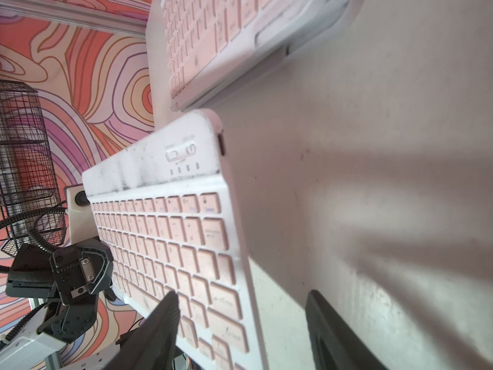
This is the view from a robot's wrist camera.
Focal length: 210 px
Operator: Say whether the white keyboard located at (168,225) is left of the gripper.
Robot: yep
